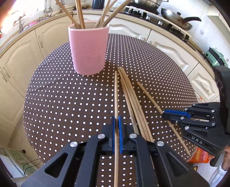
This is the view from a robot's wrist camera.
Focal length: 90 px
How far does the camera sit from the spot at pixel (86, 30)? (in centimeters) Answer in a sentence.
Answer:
The distance from the camera to the spot at pixel (86, 30) is 11.7 cm.
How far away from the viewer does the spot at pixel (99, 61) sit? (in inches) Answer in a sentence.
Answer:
The range from the camera to the spot at pixel (99, 61) is 7.5 in.
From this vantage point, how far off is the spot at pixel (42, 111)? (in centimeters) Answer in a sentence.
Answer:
The spot at pixel (42, 111) has a depth from the camera of 13.7 cm.
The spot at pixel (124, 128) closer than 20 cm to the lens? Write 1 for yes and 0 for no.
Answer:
1
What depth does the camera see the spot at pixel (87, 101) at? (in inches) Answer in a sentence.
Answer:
From where the picture was taken, the spot at pixel (87, 101) is about 6.7 in away.
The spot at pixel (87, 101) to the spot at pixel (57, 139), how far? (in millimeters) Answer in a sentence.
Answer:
The real-world distance between the spot at pixel (87, 101) and the spot at pixel (57, 139) is approximately 98 mm.
